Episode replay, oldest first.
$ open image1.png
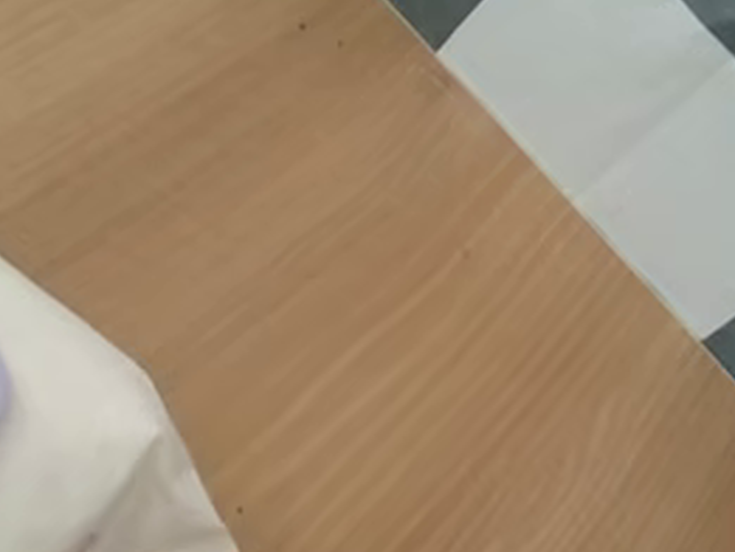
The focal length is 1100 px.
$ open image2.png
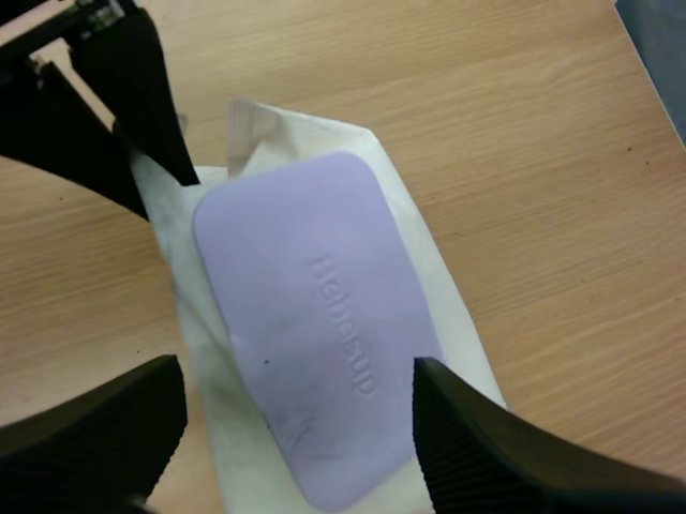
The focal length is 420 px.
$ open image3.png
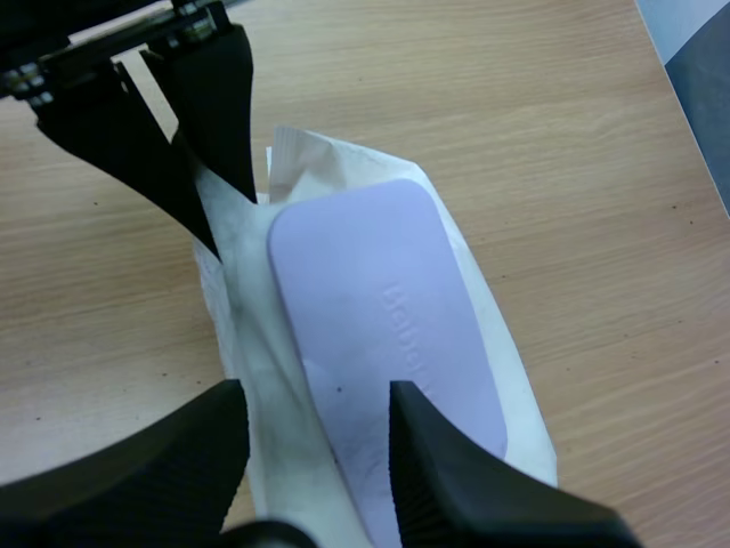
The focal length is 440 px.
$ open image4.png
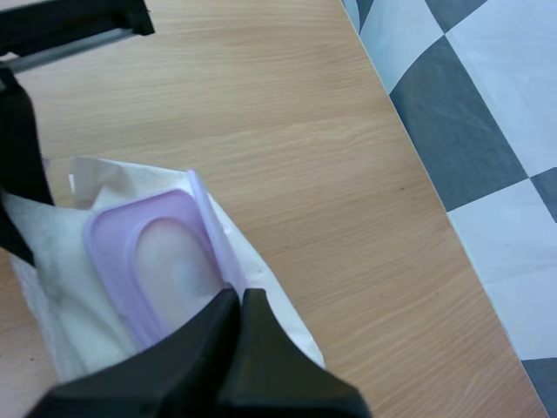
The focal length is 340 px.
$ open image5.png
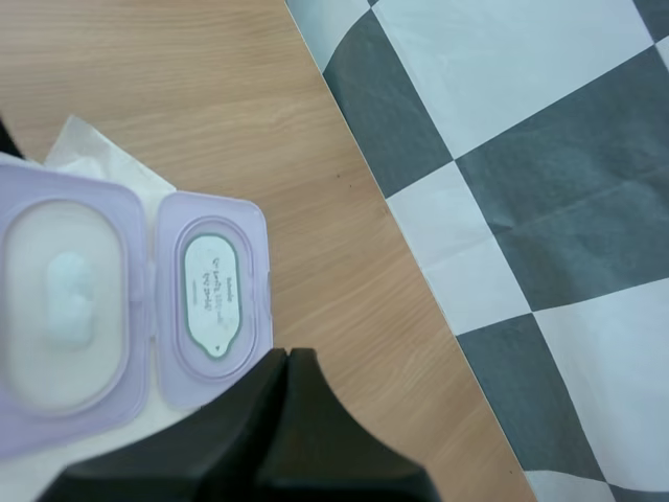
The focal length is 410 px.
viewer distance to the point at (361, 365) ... 13.2 inches
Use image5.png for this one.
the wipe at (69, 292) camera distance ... 6.7 inches
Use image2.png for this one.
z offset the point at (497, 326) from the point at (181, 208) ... 4.5 inches
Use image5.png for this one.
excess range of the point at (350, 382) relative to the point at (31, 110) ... 2.8 inches
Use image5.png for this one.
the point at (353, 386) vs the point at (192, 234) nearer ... the point at (192, 234)
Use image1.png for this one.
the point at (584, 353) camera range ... 16.3 inches
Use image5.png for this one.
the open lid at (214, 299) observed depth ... 8.6 inches
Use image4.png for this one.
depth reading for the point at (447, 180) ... 13.5 inches
